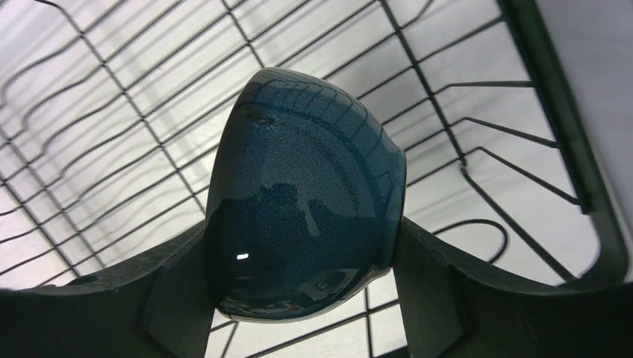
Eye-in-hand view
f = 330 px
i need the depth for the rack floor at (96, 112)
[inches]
Its depth is about 12 in.
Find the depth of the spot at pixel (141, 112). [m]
About 0.29 m from the camera.
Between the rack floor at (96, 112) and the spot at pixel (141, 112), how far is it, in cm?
Roughly 4 cm in a straight line.
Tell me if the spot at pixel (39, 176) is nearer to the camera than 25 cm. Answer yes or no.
no
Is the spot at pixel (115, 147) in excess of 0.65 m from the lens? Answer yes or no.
no
